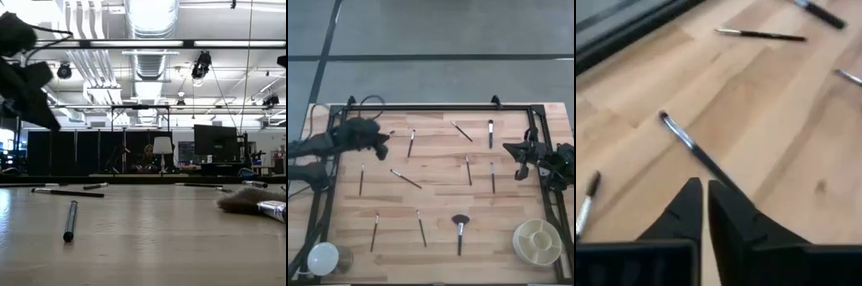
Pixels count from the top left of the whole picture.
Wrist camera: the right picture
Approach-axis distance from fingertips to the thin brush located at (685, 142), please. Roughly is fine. Around 15 cm to go.
